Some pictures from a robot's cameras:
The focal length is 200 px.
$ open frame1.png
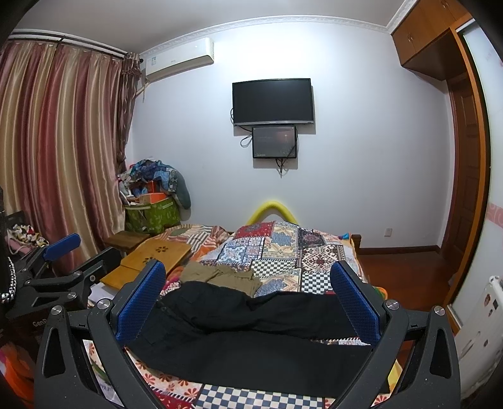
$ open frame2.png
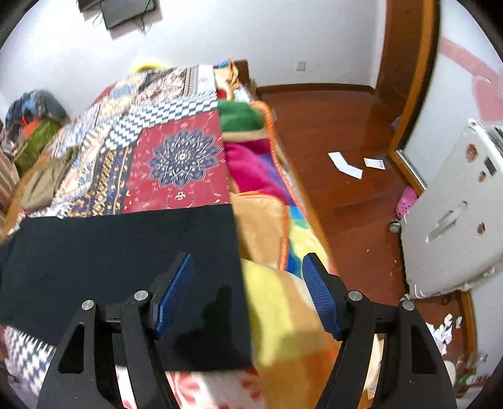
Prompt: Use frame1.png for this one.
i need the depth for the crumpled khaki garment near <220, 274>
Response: The crumpled khaki garment near <220, 274> sits about 29.4 inches away.

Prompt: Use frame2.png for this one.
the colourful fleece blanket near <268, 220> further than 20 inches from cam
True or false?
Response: false

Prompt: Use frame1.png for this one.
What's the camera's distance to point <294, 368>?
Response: It's roughly 11.8 inches from the lens.

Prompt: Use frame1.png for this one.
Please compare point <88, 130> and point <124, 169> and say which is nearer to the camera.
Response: Looks like point <88, 130>.

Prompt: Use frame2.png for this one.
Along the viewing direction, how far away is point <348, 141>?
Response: 43.3 inches from the camera.

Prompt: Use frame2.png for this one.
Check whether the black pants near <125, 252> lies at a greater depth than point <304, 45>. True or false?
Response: false

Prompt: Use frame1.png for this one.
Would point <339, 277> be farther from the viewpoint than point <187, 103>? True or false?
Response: false

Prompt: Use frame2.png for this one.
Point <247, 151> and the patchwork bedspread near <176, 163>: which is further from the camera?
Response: My answer is point <247, 151>.

